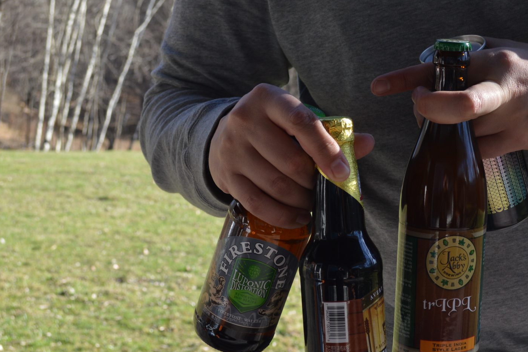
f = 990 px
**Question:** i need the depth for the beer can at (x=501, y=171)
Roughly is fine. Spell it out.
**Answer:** Seventy-five centimetres

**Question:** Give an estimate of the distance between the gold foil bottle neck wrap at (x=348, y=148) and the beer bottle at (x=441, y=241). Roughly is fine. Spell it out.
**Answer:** Ten centimetres

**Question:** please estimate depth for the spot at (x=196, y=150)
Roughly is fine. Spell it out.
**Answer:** Seventy-nine centimetres

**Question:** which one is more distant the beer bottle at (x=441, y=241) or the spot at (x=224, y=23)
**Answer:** The spot at (x=224, y=23)

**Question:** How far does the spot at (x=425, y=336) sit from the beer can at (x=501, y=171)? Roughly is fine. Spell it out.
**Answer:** Fourteen centimetres

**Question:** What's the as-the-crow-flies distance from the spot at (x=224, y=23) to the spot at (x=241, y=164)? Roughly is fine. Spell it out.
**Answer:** Twenty-four centimetres

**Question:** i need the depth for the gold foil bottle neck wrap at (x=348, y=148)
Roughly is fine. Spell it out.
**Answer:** Seventy-two centimetres

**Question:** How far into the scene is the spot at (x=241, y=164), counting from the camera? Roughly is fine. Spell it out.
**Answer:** Seventy-two centimetres

